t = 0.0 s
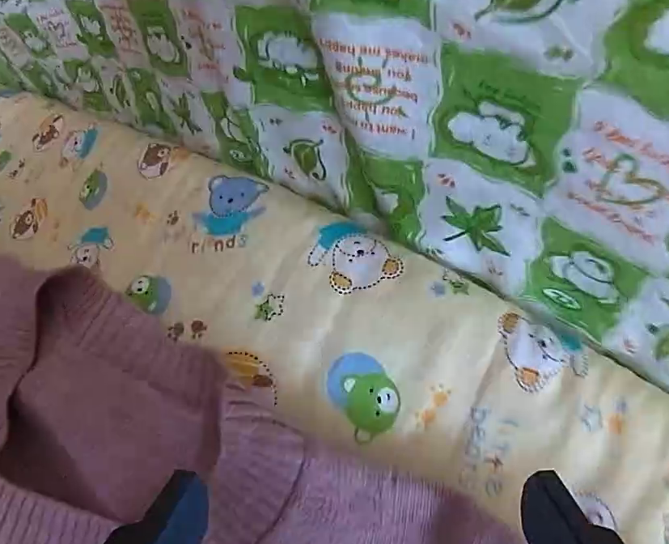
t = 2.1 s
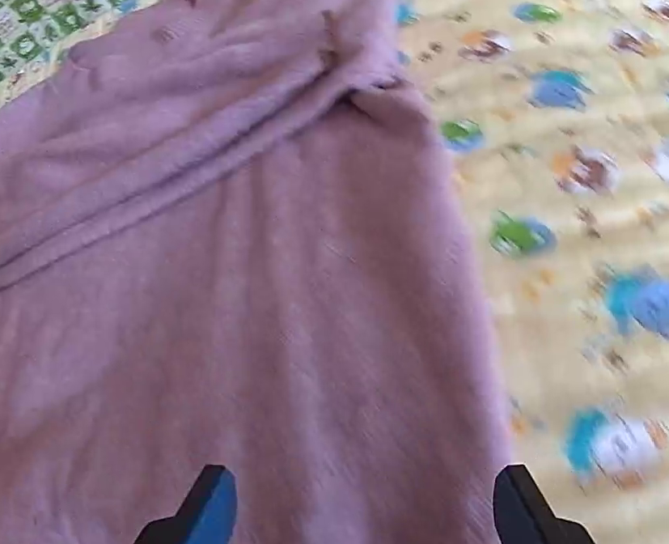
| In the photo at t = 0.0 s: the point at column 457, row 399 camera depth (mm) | 155 |
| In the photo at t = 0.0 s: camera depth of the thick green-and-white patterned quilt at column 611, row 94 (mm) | 102 |
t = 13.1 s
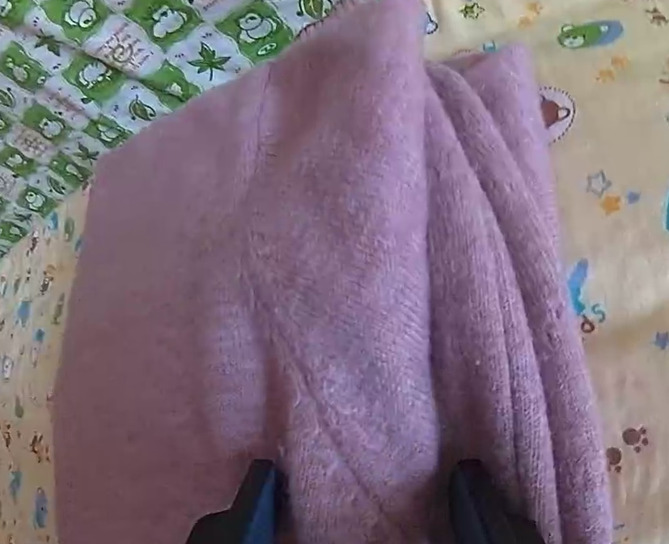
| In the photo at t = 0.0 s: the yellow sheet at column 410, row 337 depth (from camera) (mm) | 168 |
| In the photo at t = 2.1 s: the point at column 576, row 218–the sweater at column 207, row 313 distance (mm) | 172 |
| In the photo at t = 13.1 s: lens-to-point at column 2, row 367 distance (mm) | 422 |
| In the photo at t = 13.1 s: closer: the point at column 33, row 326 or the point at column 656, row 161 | point at column 656, row 161 |
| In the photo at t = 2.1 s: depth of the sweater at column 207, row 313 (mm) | 232 |
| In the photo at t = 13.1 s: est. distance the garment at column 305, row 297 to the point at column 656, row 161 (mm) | 112 |
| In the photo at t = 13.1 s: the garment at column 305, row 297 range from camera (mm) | 117 |
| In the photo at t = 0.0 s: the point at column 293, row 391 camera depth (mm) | 167 |
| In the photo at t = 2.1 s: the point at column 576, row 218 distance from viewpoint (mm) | 192 |
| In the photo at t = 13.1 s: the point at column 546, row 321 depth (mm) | 107 |
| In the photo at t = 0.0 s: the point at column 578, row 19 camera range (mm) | 94 |
